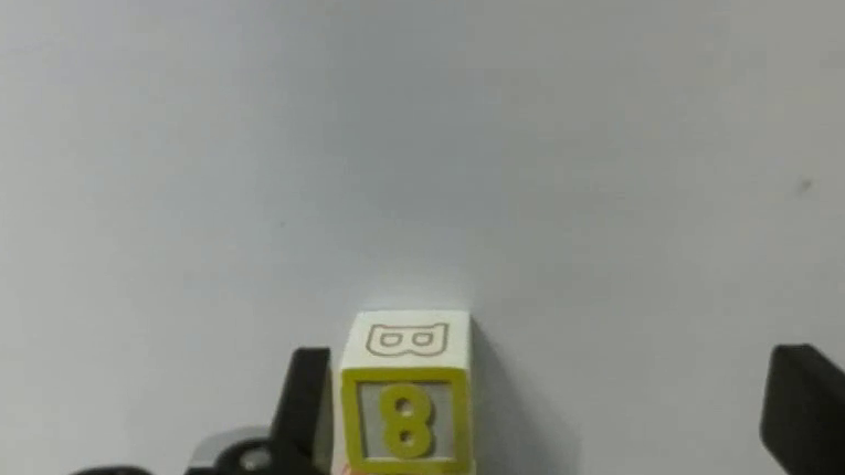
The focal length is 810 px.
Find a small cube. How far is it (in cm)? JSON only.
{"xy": [408, 413], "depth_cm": 18.7}
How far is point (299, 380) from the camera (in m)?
0.14
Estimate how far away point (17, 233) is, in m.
0.22
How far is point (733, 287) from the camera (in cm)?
19.9
